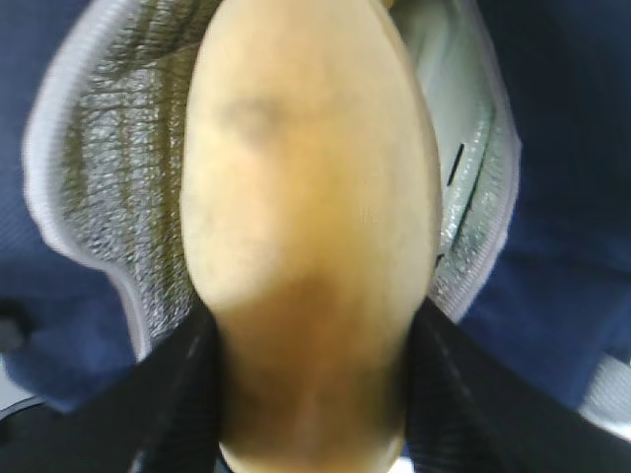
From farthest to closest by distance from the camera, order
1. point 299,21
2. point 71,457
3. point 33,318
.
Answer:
1. point 33,318
2. point 299,21
3. point 71,457

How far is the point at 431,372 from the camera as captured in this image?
8.7 centimetres

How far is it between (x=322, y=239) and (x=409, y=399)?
0.136 ft

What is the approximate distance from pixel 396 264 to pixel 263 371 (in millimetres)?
33

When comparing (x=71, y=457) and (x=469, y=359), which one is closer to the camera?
(x=71, y=457)

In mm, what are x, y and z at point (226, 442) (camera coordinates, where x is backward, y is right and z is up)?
(-100, -19, -46)

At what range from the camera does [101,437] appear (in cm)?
6.3

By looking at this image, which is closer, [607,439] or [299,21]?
[607,439]

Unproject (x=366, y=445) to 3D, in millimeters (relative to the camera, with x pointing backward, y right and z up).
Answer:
(-96, 10, -45)

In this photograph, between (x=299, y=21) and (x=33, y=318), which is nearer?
(x=299, y=21)

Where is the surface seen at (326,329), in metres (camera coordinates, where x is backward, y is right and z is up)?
(-0.091, 0.002, -0.021)

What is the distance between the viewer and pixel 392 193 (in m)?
0.090

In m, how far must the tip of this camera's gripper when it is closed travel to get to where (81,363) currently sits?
0.151

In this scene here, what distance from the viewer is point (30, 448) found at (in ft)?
0.198

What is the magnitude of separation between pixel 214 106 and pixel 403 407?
0.237 ft

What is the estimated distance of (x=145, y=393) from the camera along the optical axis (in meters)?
0.075

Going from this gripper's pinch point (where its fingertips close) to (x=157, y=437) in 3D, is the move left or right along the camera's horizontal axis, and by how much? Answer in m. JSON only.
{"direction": "left", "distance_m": 0.020}

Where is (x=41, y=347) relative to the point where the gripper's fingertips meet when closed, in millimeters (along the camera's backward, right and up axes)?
(-97, -122, -32)

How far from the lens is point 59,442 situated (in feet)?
0.202

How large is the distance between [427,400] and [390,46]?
0.211ft

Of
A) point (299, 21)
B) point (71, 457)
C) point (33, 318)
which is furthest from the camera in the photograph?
point (33, 318)

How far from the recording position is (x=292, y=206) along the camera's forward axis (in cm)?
8.7

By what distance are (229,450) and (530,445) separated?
63 mm

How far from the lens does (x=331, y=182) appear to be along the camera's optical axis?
87 millimetres

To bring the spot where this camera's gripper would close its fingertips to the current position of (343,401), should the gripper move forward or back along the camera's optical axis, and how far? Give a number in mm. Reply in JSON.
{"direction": "back", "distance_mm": 28}

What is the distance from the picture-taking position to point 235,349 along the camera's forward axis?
0.311 feet
